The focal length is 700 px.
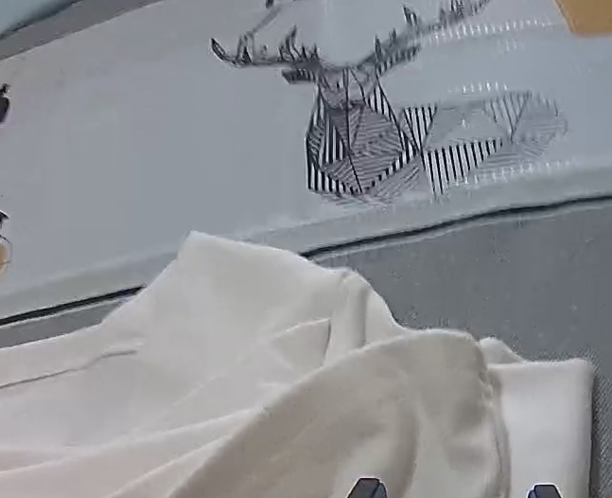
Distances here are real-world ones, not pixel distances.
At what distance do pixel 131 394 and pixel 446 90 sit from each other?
0.697 ft

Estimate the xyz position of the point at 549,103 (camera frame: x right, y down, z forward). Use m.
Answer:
(0.115, -0.073, 0.326)

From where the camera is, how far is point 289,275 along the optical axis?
27.1cm

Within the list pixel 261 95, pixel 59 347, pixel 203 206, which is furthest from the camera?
pixel 261 95

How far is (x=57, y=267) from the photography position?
35.4 cm

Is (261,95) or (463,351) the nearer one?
(463,351)

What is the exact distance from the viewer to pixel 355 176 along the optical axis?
1.072 feet

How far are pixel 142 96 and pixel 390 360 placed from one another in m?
0.320

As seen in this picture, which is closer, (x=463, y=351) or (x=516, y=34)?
(x=463, y=351)

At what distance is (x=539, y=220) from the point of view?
0.276m

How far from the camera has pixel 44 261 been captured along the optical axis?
36.2 cm

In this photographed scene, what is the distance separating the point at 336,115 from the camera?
1.202 ft

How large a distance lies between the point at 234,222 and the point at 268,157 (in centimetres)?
4.4

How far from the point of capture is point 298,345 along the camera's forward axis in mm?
223

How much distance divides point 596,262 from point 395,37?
208mm

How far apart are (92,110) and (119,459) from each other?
310 millimetres

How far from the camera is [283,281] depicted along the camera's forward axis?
0.891 feet

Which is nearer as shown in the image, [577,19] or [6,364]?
[6,364]

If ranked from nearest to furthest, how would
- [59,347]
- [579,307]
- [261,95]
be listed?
[579,307]
[59,347]
[261,95]

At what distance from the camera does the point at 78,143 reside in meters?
0.433

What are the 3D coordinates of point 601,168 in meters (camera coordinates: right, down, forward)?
(0.125, -0.037, 0.286)

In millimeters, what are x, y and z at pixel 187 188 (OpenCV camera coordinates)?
(-61, -31, 362)

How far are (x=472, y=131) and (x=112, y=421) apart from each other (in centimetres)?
20.5
